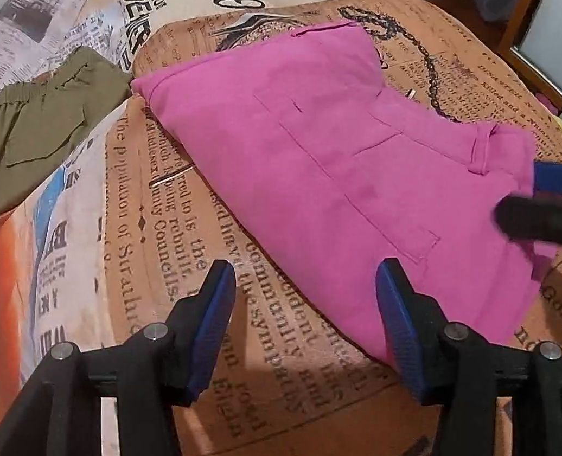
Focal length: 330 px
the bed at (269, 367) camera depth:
4.5 inches
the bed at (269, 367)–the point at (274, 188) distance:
2.9 inches
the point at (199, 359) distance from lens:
3.1 inches
